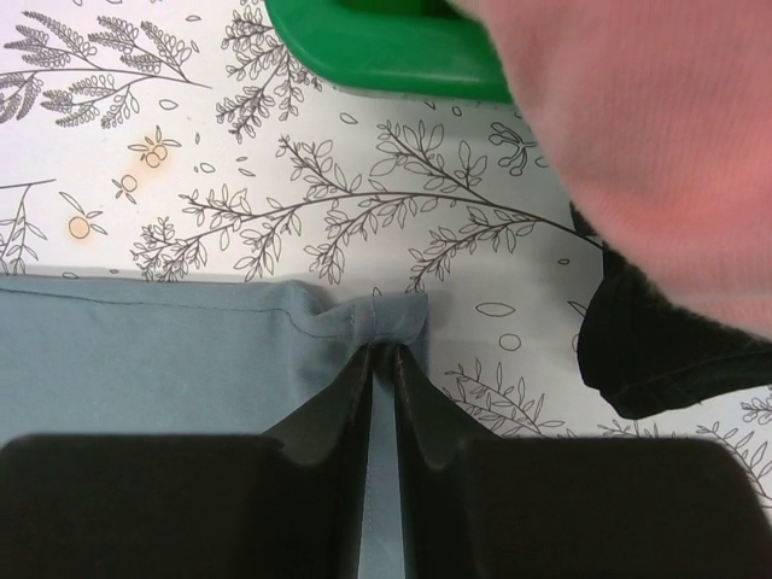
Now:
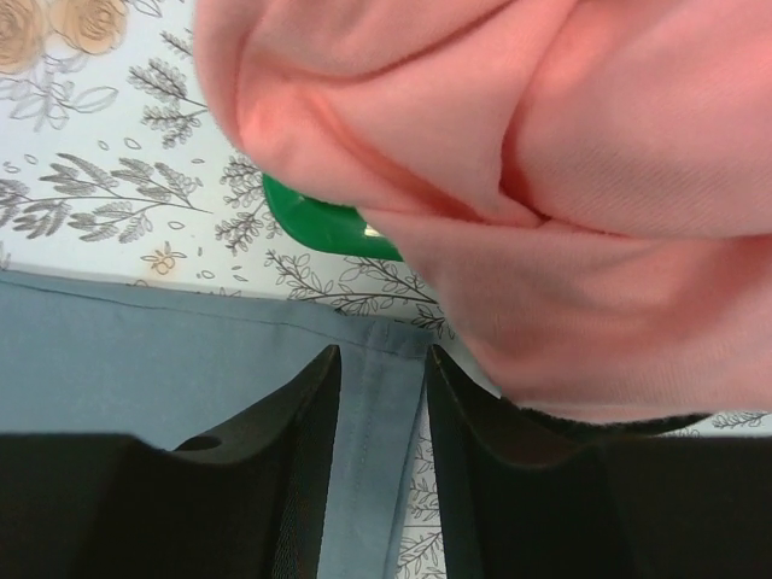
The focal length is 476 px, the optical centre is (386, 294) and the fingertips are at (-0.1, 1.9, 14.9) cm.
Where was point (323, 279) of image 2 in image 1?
[349, 173]
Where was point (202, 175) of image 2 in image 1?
[198, 37]
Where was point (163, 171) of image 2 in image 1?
[151, 33]
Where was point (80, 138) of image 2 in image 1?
out of view
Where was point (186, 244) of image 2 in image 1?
[181, 129]
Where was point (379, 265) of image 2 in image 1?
[421, 155]
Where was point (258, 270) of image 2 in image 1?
[268, 162]
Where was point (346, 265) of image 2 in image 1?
[379, 156]
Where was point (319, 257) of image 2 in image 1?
[344, 145]
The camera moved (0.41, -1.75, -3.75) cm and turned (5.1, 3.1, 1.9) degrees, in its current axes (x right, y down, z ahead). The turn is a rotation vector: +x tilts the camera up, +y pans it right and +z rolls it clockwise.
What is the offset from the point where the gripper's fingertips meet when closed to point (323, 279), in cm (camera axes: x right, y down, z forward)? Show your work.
Same point in image 1: (349, 173)
Lens distortion: small
With the camera's turn undone = (349, 173) rotated by (-5.1, -3.1, -1.9) degrees = (321, 218)
Parallax in y = 218 - 279 = -61 px
Pixels from centre = 218 - 294 = -76 px
Depth = (focal length × move down - pixels from centre × move ahead) / parallax = (476 × (-1.75) - (-76) × (-3.75)) / (-61) = (-833 - 285) / (-61) = -1118 / (-61) = 18.3 cm
Right of the camera = (x - centre x) × depth / focal length = (323 - 386) × 18.3 / 476 = -2.4 cm
Down from the camera = (y - centre y) × depth / focal length = (279 - 294) × 18.3 / 476 = -0.6 cm
Offset = (right, down, depth) - fingertips = (-2.4, -0.6, 18.3) - (-0.1, 1.9, 14.9) = (-2.3, -2.5, 3.4) cm
Between the fingers? no
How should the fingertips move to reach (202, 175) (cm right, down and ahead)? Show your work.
Same point in image 1: (198, 37)
Lens distortion: small
With the camera's turn undone = (198, 37) rotated by (-5.1, -3.1, -1.9) degrees = (169, 91)
Parallax in y = 91 - 175 = -84 px
Pixels from centre = 91 - 294 = -203 px
Depth = (focal length × move down - pixels from centre × move ahead) / parallax = (476 × (-1.75) - (-203) × (-3.75)) / (-84) = (-833 - 761.25) / (-84) = -1594.25 / (-84) = 19.0 cm
Right of the camera = (x - centre x) × depth / focal length = (202 - 386) × 19.0 / 476 = -7.3 cm
Down from the camera = (y - centre y) × depth / focal length = (175 - 294) × 19.0 / 476 = -4.8 cm
Offset = (right, down, depth) - fingertips = (-7.3, -4.8, 19.0) - (-0.1, 1.9, 14.9) = (-7.2, -6.7, 4.1) cm
Between the fingers? no
